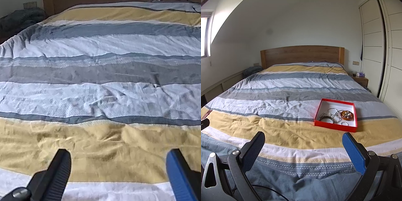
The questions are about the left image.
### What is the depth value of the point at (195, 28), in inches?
51.0 in

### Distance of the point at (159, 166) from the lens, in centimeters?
36.2 cm

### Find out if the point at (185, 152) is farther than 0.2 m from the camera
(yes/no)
yes

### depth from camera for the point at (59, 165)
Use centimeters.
9.9 cm

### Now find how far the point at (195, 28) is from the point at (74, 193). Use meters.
1.385 m

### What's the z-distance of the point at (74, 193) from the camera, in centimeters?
33.0 cm

